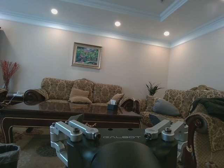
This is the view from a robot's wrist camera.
Input: depth from camera for pixel 206,28
Output: about 317 cm
Input: farther from camera: pixel 19,13 or the table at 66,111?
Output: pixel 19,13
Input: Can you tell how far pixel 119,15 is from the camera?
Output: about 320 cm
